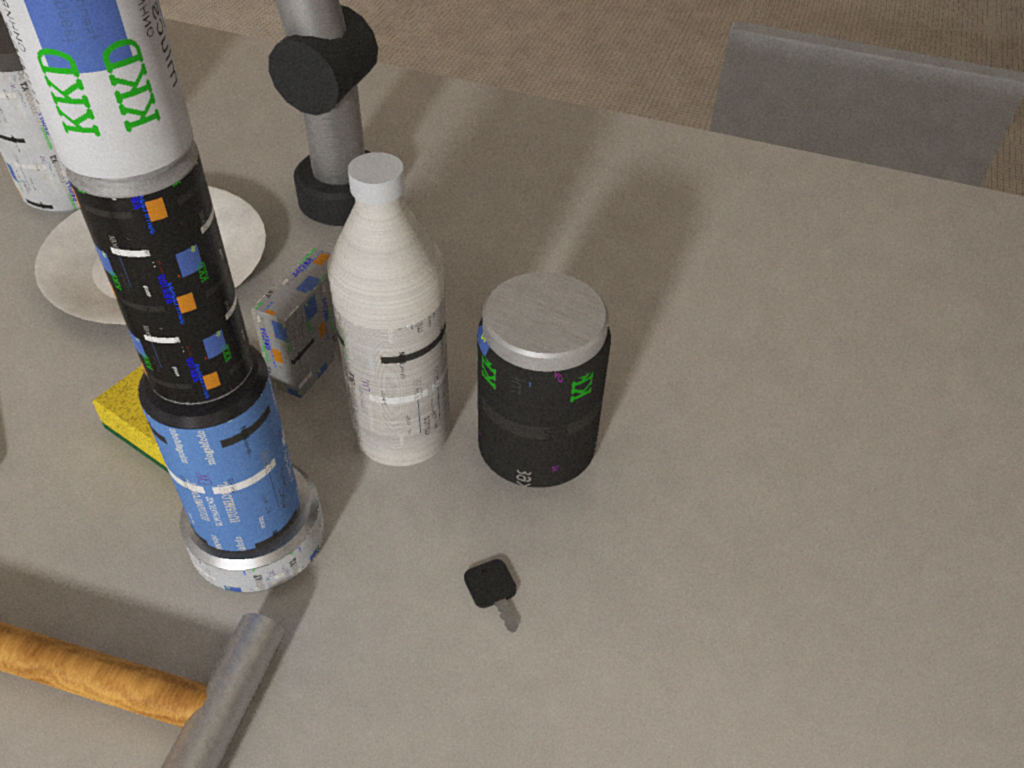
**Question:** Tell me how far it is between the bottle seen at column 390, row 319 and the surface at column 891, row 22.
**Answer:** 271.2 cm

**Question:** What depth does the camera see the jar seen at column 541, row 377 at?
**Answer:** 54.3 cm

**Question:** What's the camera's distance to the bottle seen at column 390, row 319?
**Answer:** 53.4 cm

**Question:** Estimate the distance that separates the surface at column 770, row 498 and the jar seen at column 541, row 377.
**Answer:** 19.7 cm

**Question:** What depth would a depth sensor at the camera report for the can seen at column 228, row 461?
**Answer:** 48.2 cm

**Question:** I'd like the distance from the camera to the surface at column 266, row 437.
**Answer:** 49.4 cm

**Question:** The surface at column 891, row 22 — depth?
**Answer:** 273.1 cm

